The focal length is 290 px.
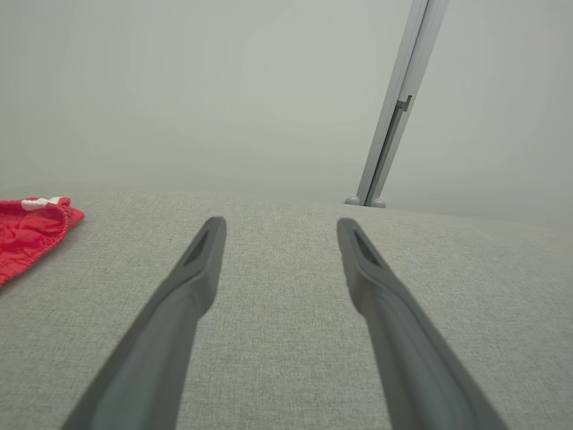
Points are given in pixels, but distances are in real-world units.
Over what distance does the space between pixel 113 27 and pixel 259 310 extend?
62.9cm

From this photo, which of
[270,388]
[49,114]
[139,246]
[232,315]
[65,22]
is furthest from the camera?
[49,114]

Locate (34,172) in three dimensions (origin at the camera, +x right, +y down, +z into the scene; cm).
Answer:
(-62.3, -10.4, 71.2)

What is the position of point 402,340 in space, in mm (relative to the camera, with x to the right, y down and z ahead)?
(25, 27, 63)

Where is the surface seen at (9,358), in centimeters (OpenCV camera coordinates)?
(-18.6, 9.6, 19.3)

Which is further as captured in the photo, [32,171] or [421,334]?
[32,171]

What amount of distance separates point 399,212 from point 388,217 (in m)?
0.040

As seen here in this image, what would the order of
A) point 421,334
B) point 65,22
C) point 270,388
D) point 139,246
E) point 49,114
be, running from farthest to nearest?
point 49,114, point 65,22, point 139,246, point 270,388, point 421,334

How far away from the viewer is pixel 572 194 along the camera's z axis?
76.2 cm

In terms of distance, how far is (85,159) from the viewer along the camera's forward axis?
695 millimetres

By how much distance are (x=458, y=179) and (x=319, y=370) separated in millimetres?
704

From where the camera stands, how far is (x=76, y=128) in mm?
657

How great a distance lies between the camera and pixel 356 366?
0.707 feet

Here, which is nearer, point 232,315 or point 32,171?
point 232,315

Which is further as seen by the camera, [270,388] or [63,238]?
[63,238]

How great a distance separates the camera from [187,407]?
18.2 centimetres

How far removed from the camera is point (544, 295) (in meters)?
0.306

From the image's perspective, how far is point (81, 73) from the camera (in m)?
0.597

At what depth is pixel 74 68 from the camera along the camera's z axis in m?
0.592

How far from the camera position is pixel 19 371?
0.187 metres

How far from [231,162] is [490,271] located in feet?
1.828

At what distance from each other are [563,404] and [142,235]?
1.302 ft

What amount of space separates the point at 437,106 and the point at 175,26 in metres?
0.579
